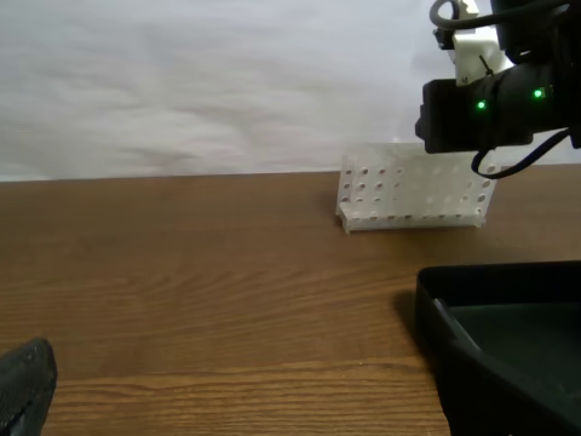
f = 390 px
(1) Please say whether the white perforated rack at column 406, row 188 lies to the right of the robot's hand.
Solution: Yes.
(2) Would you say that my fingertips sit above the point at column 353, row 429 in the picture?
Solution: Yes.
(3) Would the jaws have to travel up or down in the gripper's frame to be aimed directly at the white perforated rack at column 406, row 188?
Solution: Down.
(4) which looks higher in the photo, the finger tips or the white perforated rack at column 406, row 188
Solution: The white perforated rack at column 406, row 188.
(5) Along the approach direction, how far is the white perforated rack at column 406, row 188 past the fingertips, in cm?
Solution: Approximately 36.6 cm.
